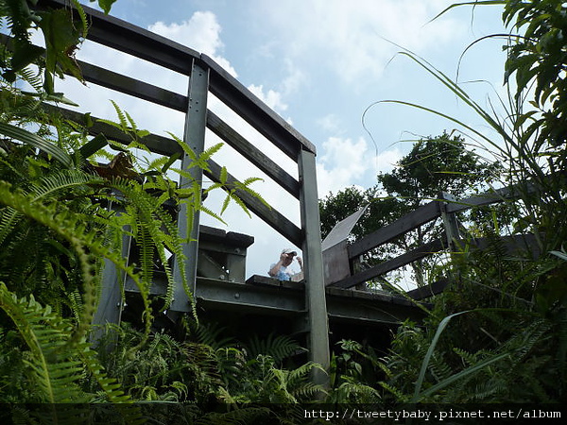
the wooden post @ (197, 175) width across: 0.11 m
the wooden post @ (197, 175) real-world length: 1.34 m
straight-line distance the horizontal wooden beam @ (255, 111) to the wooden post @ (197, 175): 0.82 m
